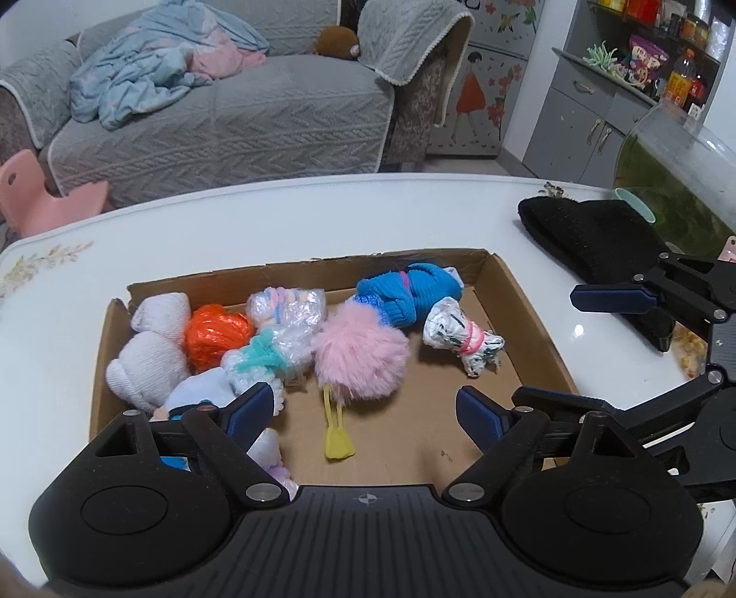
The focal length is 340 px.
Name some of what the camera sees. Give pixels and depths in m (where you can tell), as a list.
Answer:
- pink band [475, 338]
- glass tank [672, 175]
- shallow cardboard box [521, 301]: 0.257 m
- grey sofa [221, 115]: 0.831 m
- pink fluffy ball [361, 350]: 0.210 m

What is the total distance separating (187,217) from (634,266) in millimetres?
536

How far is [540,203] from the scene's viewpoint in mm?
373

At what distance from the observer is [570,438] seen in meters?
0.083

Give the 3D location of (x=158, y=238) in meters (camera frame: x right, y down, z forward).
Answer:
(-0.234, -0.083, 0.329)

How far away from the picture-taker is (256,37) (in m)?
1.029

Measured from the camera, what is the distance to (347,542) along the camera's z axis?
4.5cm

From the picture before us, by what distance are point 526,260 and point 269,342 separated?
0.307 m

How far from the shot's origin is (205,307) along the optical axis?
0.245 meters

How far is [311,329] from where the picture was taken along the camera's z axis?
0.731ft

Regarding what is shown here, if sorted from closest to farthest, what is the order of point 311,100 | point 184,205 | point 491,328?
1. point 491,328
2. point 184,205
3. point 311,100

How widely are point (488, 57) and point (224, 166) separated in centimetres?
115.8

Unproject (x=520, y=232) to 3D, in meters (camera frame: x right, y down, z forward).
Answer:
(0.199, -0.104, 0.408)

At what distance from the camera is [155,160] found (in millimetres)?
836

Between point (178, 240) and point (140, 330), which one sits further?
point (178, 240)

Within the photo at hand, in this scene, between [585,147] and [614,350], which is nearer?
[614,350]

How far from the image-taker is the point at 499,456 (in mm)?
71

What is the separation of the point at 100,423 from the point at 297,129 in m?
1.019
